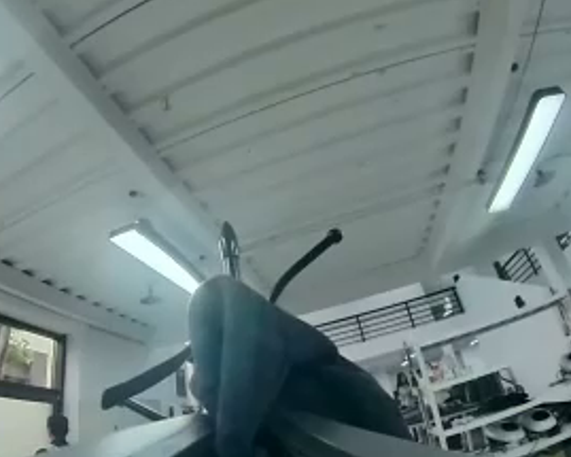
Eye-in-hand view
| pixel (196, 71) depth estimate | 1.4 metres |
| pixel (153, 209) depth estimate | 2.1 metres |
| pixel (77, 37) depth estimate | 1.1 metres |
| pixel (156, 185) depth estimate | 1.7 metres |
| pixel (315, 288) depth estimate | 3.9 metres |
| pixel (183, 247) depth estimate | 2.6 metres |
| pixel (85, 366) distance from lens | 2.9 metres |
